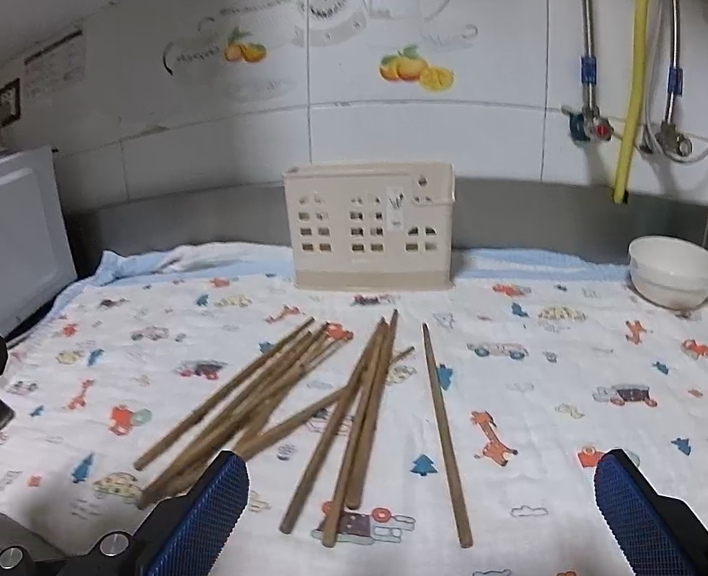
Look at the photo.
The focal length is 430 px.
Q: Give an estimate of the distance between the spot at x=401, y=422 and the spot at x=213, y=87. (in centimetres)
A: Looks like 54.5 cm.
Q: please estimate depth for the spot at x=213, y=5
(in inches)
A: I'd estimate 20.3 in.
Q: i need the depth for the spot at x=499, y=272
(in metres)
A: Maybe 0.543 m.
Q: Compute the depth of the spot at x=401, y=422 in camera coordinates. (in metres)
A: It's 0.298 m away.
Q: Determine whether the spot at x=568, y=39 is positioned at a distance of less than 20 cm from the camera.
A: No
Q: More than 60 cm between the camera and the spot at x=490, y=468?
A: No
